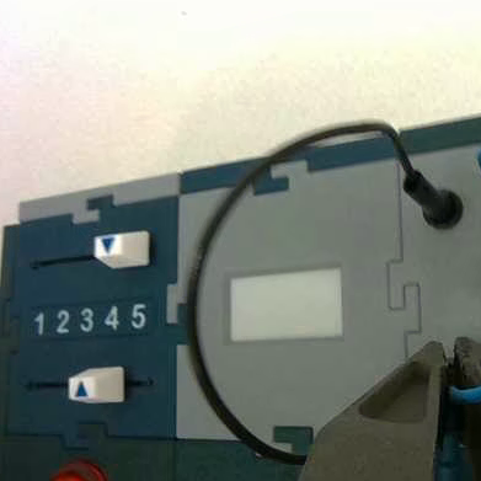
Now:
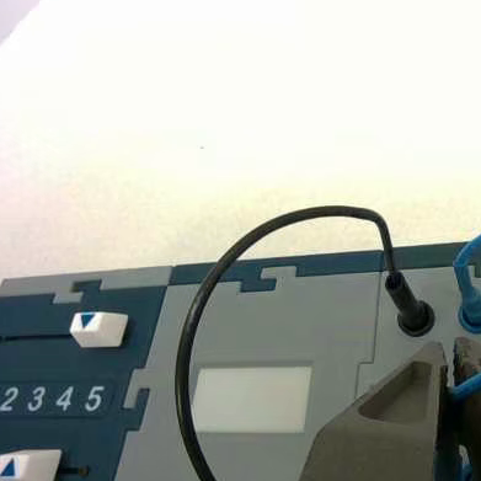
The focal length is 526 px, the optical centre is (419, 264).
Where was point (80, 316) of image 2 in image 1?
[101, 241]
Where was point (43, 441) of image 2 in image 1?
[104, 358]
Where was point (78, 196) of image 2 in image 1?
[70, 87]
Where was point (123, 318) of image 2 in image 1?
[143, 236]
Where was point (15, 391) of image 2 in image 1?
[65, 314]
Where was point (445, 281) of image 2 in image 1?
[471, 168]
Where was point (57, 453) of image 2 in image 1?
[119, 370]
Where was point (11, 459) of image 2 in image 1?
[80, 382]
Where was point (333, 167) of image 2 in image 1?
[332, 19]
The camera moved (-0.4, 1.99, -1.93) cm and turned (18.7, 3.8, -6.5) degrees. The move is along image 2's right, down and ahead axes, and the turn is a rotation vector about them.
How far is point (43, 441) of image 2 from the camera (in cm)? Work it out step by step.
Same point in image 1: (104, 358)
Lens distortion: too large to triangulate
Estimated depth ≈ 21.0 cm
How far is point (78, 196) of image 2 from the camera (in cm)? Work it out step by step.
Same point in image 1: (70, 87)
Lens distortion: too large to triangulate
Estimated depth ≈ 40.6 cm
